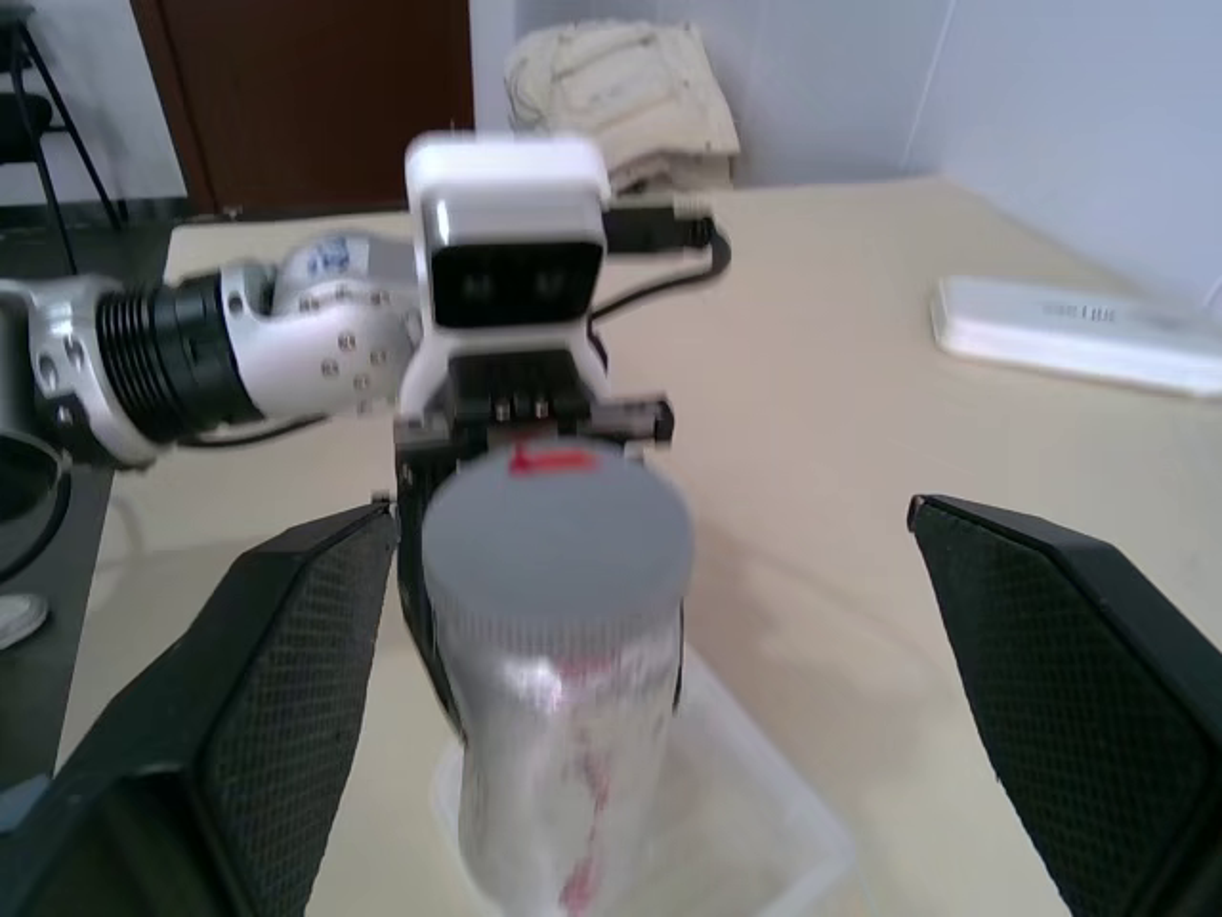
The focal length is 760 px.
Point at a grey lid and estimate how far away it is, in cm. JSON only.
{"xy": [554, 562], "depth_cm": 12.3}
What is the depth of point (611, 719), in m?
0.126
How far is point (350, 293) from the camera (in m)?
0.259
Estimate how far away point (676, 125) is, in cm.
109.8
